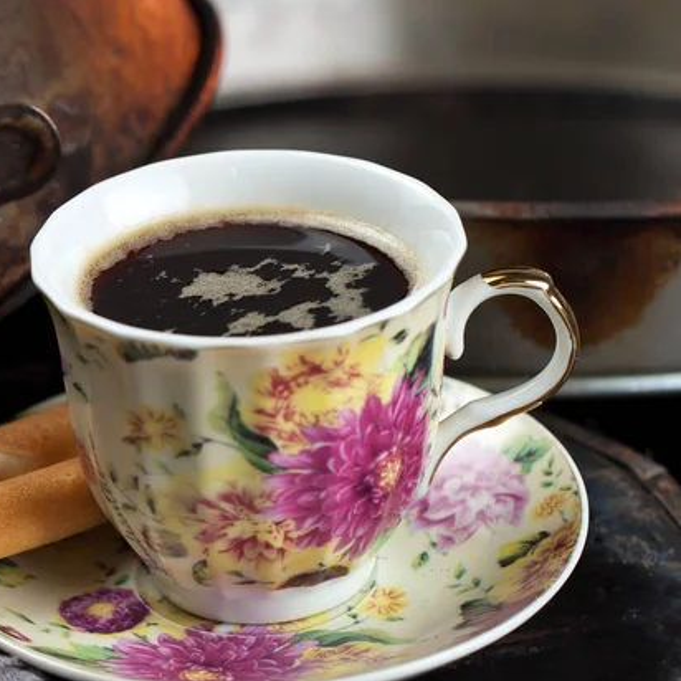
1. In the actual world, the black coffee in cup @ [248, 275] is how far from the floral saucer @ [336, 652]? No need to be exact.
8 centimeters
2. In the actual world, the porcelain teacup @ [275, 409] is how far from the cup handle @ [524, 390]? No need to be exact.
7 centimeters
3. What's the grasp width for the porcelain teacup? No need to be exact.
9 centimeters
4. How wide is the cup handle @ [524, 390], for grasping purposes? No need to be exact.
3 centimeters
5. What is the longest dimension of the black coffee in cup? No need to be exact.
7 centimeters
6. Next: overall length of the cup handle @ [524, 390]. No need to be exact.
5 centimeters
